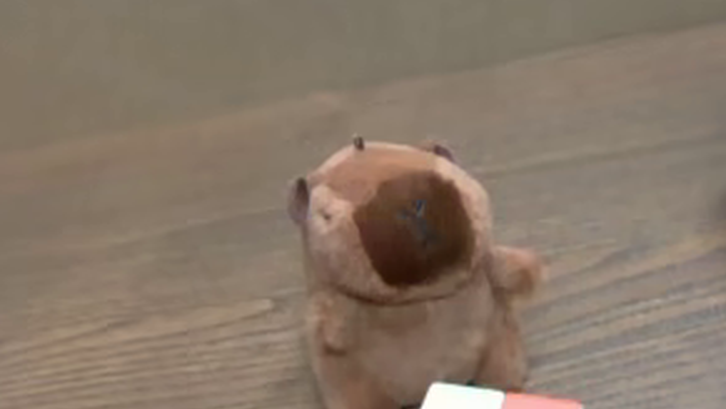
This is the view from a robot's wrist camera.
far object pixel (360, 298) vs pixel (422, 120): pixel (422, 120)
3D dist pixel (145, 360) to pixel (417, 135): 23.2 cm
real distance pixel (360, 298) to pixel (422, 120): 27.8 cm
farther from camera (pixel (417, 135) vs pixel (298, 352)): pixel (417, 135)
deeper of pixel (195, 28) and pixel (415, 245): pixel (195, 28)
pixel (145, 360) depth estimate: 38.7 cm
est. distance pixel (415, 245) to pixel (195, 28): 37.5 cm
